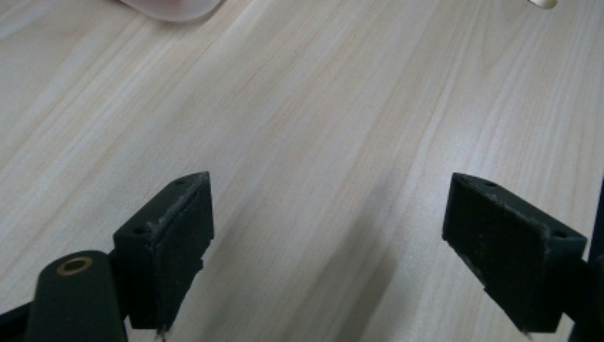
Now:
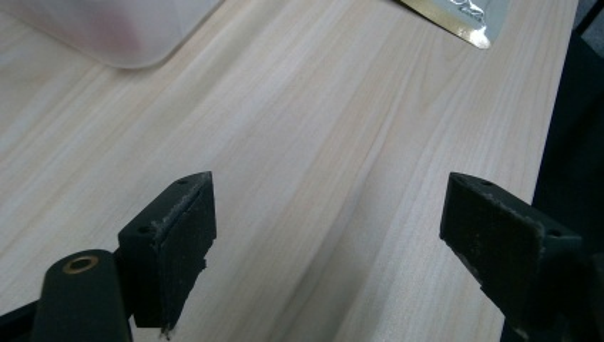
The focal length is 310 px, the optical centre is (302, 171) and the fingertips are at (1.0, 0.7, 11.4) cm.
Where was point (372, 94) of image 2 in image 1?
[432, 55]
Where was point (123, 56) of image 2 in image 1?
[165, 6]
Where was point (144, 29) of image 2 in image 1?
out of view
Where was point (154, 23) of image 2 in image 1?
out of view
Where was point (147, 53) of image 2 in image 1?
[191, 3]
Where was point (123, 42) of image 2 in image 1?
out of view
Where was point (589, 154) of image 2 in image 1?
out of view
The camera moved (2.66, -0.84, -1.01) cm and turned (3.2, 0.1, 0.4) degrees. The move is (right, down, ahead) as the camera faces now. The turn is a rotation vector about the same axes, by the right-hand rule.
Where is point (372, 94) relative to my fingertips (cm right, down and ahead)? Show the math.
Match in image 1: (432, 55)
Lens distortion: small
Without the rotation = (432, 55) rotated by (-3.2, -0.1, -0.4) degrees = (428, 74)
Parallax in x = 428 - 372 = 56 px
Pixels from centre = 428 - 302 = 126 px
Depth = (focal length * move right - pixels from centre * move ahead) / parallax = (310 * 2.66 - 126 * (-1.01)) / 56 = (824.6 - (-127.26)) / 56 = 951.86 / 56 = 17.0 cm
Right of the camera = (x - centre x) * depth / focal length = (372 - 302) * 17.0 / 310 = 3.8 cm
Down from the camera = (y - centre y) * depth / focal length = (94 - 171) * 17.0 / 310 = -4.2 cm
From the fingertips = (right, down, depth) - fingertips = (3.8, -4.2, 17.0) - (1.0, 0.7, 11.4) = (2.8, -4.9, 5.6) cm
Is that point where the fingertips would close? no
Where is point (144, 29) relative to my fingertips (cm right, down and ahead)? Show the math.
Match in image 1: out of view, so can't triangulate
Estimated depth ≈ 13.0 cm
Right of the camera = (x - centre x) * depth / focal length = (144 - 302) * 13.0 / 310 = -6.6 cm
Down from the camera = (y - centre y) * depth / focal length = (29 - 171) * 13.0 / 310 = -6.0 cm
From the fingertips = (right, down, depth) - fingertips = (-6.6, -6.0, 13.0) - (1.0, 0.7, 11.4) = (-7.6, -6.7, 1.6) cm
Is that point where the fingertips would close? no
